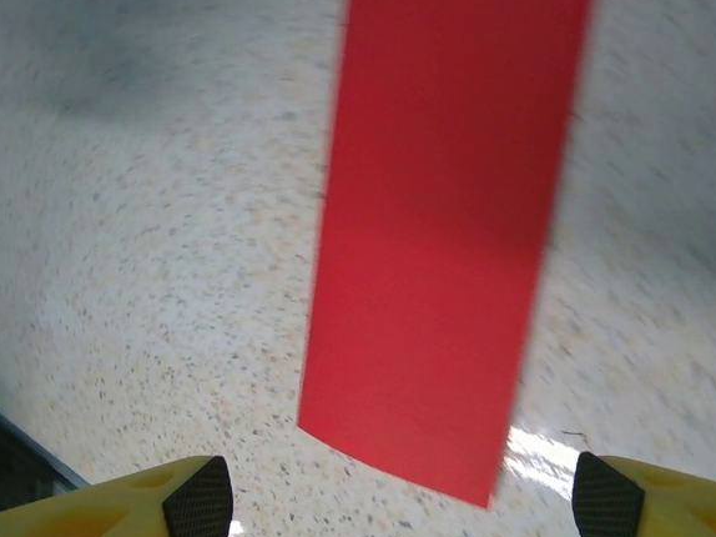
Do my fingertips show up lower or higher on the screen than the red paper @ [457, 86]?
Lower
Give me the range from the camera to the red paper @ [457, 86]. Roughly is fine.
About 7 inches
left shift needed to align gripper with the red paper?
No
